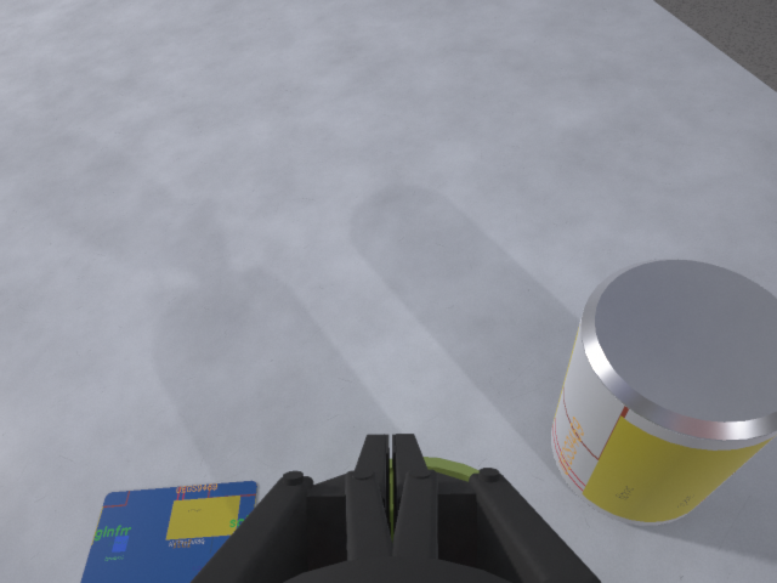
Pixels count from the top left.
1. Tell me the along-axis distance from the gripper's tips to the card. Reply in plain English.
The axial distance from the jaws to the card is 11.7 cm.
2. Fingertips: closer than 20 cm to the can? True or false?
True.
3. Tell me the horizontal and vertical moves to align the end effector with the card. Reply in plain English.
The sideways and vertical offset from the gripper's axis to the card is 11.6 cm to the left and 7.8 cm down.
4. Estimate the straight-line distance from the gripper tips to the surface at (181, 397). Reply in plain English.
The distance separating the surface at (181, 397) from the fingertips is 21.3 cm.
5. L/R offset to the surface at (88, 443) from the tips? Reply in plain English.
The side offset from the fingertips to the surface at (88, 443) works out to 17.9 cm to the left.
